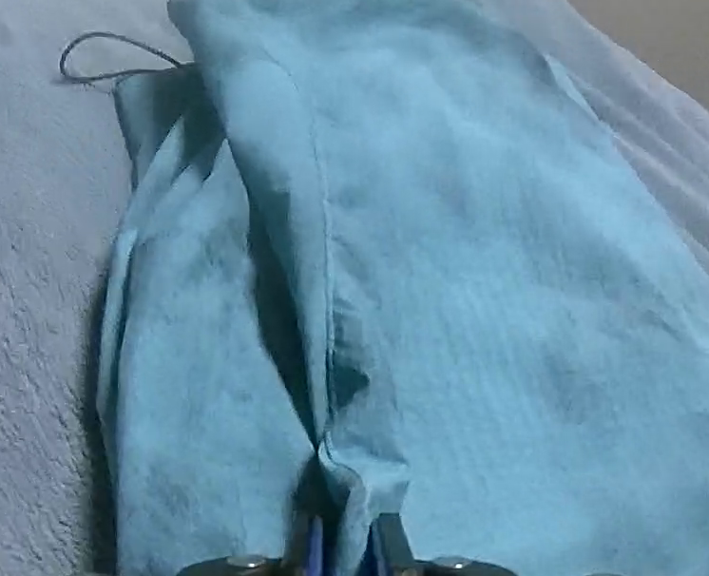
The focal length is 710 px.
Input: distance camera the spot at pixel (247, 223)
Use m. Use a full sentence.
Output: In this image, the depth of the spot at pixel (247, 223) is roughly 0.230 m.
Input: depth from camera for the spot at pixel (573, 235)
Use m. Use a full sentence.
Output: From the viewpoint of this photo, the spot at pixel (573, 235) is 0.284 m away.
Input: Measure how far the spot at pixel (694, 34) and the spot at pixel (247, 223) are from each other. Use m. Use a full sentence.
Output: The 3D distance between the spot at pixel (694, 34) and the spot at pixel (247, 223) comes to 2.431 m.
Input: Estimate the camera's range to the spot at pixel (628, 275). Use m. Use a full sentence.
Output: The z-distance from the camera to the spot at pixel (628, 275) is 0.280 m.
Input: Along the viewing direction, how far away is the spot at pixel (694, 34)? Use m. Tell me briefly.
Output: The depth of the spot at pixel (694, 34) is 2.167 m.
